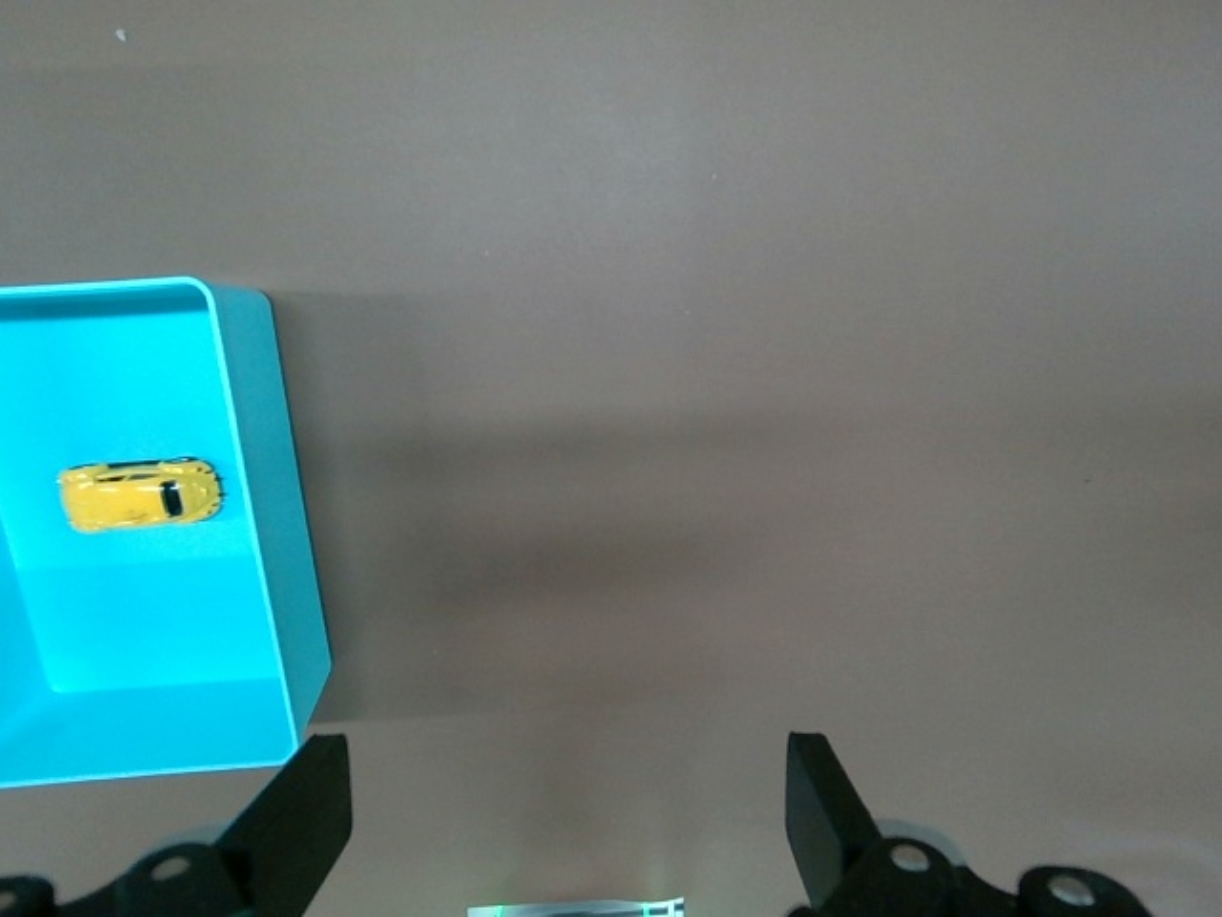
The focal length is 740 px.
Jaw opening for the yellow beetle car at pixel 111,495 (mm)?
~46 mm.

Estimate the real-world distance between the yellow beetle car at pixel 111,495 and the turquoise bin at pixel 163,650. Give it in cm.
~15.0 cm.

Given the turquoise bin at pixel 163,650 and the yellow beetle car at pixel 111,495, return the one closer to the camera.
The yellow beetle car.

